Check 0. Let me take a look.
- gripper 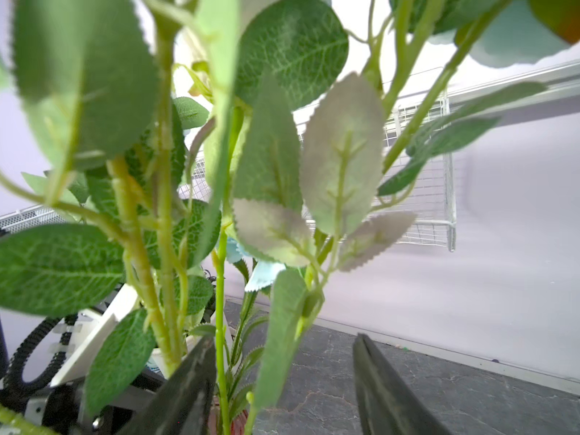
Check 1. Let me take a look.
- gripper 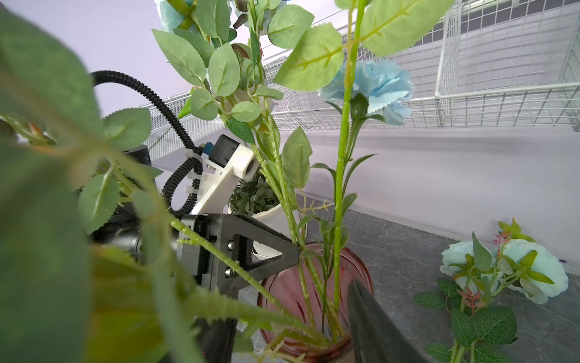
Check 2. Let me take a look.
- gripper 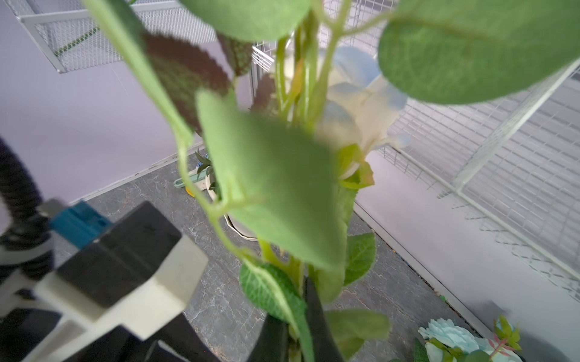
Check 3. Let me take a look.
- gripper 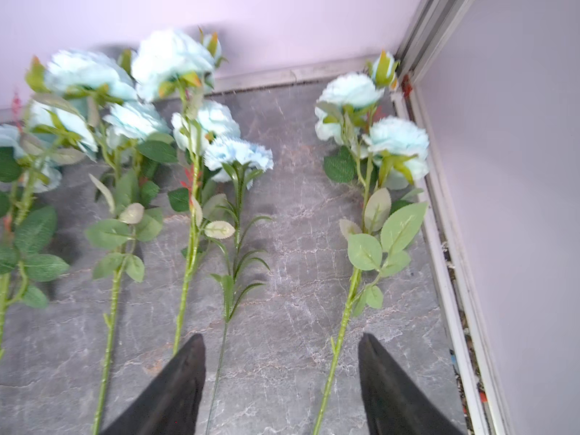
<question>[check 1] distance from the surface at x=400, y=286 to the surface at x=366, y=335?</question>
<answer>14.3 inches</answer>
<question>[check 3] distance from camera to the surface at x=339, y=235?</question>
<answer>11.3 inches</answer>
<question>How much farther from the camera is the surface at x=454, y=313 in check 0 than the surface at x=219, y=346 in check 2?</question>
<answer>4.0 inches</answer>
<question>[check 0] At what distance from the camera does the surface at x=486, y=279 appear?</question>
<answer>15.2 inches</answer>
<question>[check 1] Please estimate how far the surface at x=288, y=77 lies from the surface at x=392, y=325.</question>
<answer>5.5 inches</answer>
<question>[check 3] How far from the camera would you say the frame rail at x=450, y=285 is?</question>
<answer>11.3 inches</answer>
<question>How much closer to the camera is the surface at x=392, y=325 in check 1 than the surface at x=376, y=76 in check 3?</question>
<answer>8.4 inches</answer>
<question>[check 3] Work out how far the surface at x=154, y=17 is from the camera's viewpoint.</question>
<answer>10.1 inches</answer>
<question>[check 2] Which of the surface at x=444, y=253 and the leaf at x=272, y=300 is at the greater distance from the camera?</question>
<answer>the surface at x=444, y=253</answer>
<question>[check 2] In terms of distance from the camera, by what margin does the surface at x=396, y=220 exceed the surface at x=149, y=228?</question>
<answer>13.7 inches</answer>
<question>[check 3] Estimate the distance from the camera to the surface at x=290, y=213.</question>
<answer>11.5 inches</answer>
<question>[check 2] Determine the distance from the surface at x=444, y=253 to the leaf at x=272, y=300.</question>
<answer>17.3 inches</answer>
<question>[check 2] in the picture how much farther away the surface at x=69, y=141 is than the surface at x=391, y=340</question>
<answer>3.8 inches</answer>
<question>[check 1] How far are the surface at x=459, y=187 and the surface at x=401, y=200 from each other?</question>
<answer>4.6 inches</answer>
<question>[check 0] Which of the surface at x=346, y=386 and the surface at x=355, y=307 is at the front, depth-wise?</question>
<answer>the surface at x=346, y=386</answer>
